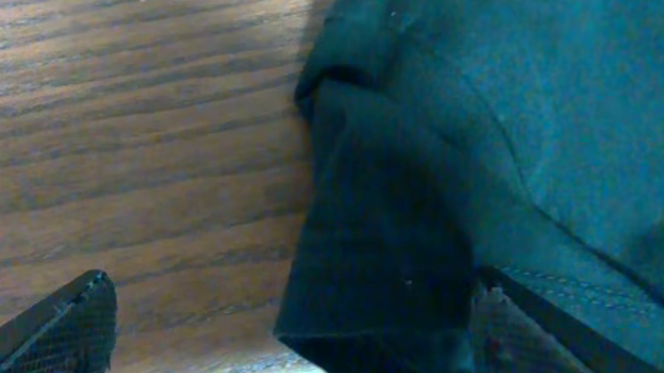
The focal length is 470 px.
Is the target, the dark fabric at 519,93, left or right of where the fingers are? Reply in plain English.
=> It's right for the dark fabric at 519,93.
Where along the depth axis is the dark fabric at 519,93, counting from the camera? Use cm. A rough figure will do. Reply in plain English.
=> 11 cm, roughly.
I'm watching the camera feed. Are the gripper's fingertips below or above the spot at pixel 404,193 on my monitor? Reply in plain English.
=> In the frame, the gripper's fingertips are below the spot at pixel 404,193.
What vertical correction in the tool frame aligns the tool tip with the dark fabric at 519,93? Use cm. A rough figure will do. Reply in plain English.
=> Looks like 3 cm up.
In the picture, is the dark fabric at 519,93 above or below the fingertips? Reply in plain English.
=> In the picture, the dark fabric at 519,93 is above the fingertips.
